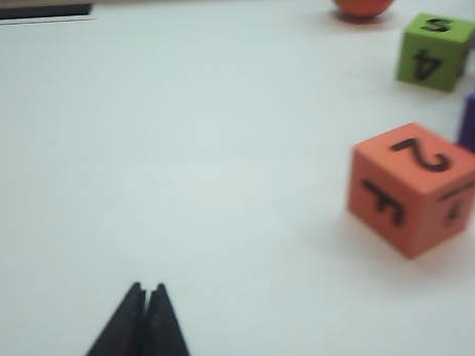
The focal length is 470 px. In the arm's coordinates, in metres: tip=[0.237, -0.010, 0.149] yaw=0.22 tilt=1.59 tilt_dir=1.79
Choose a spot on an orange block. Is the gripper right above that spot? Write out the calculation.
Orange block: pixel (414, 187)
Where the gripper would land: below the picture
Offset right in the picture: about 0.116 m
Offset up in the picture: about 0.132 m
Picture right, in the arm's axes = (cos(yaw), sin(yaw)) = (cos(0.22), sin(0.22)) = (0.976, 0.218)
Picture up, in the arm's axes = (-sin(yaw), cos(yaw)) = (-0.218, 0.976)
Move = offset right * picture right + offset up * picture up = 0.116 * (0.976, 0.218) + 0.132 * (-0.218, 0.976) = (0.084, 0.154) m
Target = tip + move = (0.237, -0.010) + (0.084, 0.154) = (0.321, 0.144) m
Distance to move = sqrt(0.084^2 + 0.154^2) = 0.175 m
Lined up (within 0.02 m)? 0.175 >= 0.02, so no
